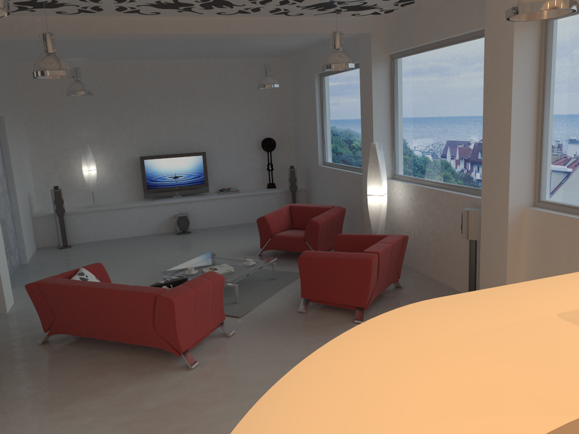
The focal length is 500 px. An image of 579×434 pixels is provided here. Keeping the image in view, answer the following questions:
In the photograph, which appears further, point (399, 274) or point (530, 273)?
point (399, 274)

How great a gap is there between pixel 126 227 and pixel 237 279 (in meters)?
4.80

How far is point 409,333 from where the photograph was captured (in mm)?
1089

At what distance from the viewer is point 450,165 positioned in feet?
20.4

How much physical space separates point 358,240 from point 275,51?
5.28 m

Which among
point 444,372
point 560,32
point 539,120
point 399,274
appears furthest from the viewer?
point 399,274

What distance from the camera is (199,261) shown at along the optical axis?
697cm

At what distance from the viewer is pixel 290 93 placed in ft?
37.0

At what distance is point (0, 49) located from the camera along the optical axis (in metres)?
7.94

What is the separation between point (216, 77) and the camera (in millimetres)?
10720

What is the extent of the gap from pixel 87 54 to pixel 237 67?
311 centimetres

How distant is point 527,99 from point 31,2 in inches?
198

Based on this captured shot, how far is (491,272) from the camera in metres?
5.21

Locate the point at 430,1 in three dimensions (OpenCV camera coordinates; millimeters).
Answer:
(1688, -2585, 6025)

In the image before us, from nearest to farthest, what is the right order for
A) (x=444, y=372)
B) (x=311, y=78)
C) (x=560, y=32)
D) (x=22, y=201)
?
(x=444, y=372) < (x=560, y=32) < (x=22, y=201) < (x=311, y=78)

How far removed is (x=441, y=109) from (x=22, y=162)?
24.2ft

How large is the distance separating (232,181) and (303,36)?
473cm

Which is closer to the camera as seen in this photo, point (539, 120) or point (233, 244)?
point (539, 120)

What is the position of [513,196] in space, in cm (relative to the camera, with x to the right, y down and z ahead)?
(217, -20, 486)

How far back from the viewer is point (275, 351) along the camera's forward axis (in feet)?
15.8

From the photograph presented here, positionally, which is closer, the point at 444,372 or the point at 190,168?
the point at 444,372

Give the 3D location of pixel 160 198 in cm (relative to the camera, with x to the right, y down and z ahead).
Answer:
(-274, -39, 1065)

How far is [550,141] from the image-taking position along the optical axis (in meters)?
4.71
